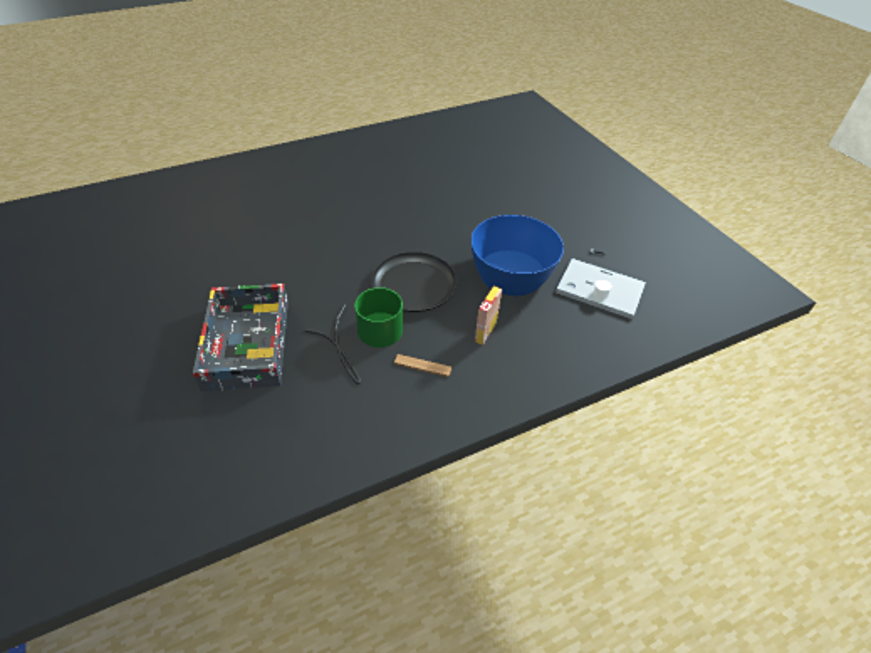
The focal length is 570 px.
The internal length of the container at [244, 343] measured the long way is 16.0 centimetres.
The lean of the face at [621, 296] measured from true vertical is 90°.
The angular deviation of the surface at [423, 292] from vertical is 90°.
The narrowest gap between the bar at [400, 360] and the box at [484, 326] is 6.6 centimetres.
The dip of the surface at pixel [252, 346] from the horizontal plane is 0°.
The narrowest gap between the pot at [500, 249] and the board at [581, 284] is 2.2 centimetres.
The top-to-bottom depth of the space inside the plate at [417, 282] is 1.2 centimetres.
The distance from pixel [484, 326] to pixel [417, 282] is 17.4 centimetres.
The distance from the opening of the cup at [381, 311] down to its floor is 5.6 centimetres.
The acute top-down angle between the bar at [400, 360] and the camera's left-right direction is 15°.
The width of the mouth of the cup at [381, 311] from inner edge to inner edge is 6.9 centimetres.
